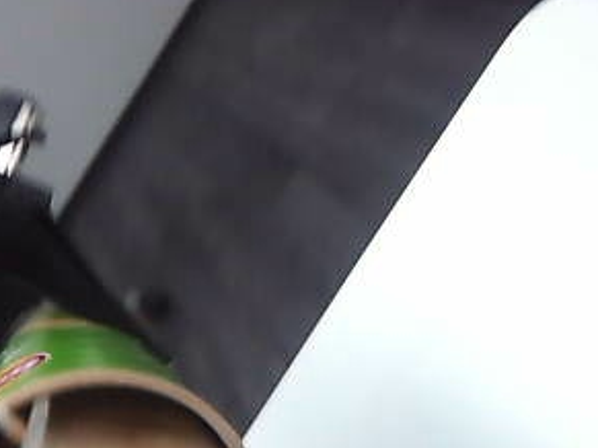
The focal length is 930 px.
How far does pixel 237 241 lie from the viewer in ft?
8.158

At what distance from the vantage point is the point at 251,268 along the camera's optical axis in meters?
2.352

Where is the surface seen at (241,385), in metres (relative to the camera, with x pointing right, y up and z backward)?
(-0.130, -0.366, -2.098)

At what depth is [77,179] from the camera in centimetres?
341.4

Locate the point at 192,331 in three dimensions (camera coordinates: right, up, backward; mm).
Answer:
(-281, -284, -2433)

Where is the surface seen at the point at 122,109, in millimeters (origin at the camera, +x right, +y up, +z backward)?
(-647, 416, -3425)

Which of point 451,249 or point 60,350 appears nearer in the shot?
point 60,350

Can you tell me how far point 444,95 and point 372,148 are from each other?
8.58 inches

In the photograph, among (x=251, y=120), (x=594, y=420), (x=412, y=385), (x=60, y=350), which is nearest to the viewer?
(x=60, y=350)

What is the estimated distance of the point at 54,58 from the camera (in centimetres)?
324.9

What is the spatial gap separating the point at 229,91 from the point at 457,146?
2.443 m

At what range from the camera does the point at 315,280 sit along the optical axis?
208.1 cm

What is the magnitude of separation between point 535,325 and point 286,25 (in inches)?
98.40

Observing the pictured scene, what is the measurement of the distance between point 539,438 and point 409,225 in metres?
0.217

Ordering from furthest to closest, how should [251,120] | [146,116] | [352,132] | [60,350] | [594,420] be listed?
1. [146,116]
2. [251,120]
3. [352,132]
4. [594,420]
5. [60,350]

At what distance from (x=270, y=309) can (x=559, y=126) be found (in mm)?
1621

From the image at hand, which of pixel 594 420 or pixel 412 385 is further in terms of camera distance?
pixel 412 385

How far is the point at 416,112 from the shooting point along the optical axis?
2.108 m

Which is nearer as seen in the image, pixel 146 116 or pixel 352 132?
pixel 352 132

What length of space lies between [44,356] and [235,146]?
8.505 ft

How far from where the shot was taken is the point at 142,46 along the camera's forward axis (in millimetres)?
3403

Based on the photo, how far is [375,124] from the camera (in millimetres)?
2222

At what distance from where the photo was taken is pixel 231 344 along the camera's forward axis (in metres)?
2.243
